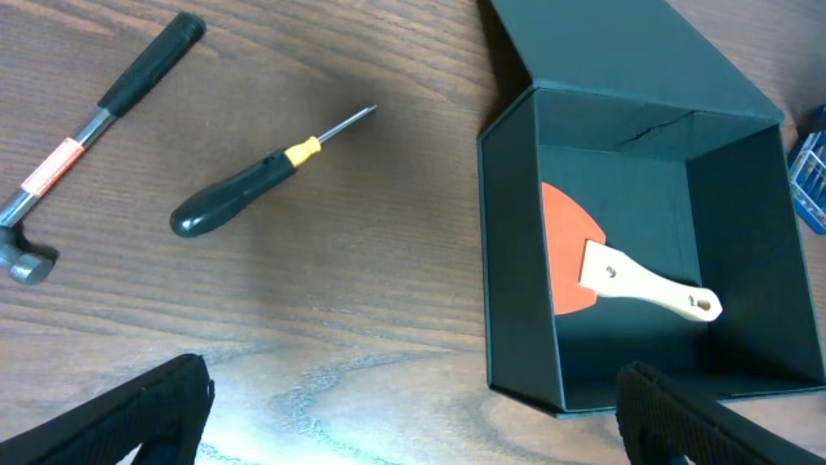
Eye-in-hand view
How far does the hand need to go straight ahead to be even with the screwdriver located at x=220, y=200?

Looks like 15.7 centimetres.

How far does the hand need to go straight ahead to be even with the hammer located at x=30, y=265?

Looks like 11.7 centimetres.

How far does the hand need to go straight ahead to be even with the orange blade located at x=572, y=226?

Looks like 21.0 centimetres.

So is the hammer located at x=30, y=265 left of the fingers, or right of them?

I'm going with left.

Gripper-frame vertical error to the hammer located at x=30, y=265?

The gripper's vertical error to the hammer located at x=30, y=265, expressed in its own frame, is 3.8 centimetres down.

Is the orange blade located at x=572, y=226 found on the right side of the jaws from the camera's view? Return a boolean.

True

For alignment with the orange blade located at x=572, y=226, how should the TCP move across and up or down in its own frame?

Go 11.6 centimetres to the right and 5.9 centimetres down.

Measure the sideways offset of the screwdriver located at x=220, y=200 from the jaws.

Approximately 11.4 centimetres to the left.

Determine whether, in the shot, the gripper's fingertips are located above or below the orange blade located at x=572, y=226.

In the shot, the gripper's fingertips are below the orange blade located at x=572, y=226.

